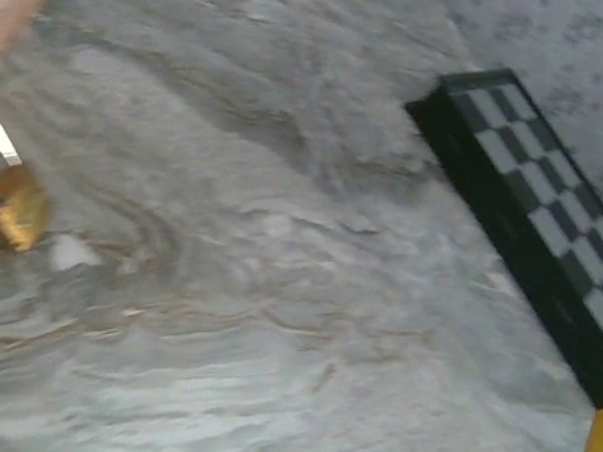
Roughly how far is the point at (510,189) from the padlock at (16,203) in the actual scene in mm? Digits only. 395
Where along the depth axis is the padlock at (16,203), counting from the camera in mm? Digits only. 239
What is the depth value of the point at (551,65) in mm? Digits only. 770
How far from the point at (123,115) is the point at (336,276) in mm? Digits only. 157
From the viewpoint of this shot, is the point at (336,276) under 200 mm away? No.
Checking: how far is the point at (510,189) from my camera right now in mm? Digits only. 514
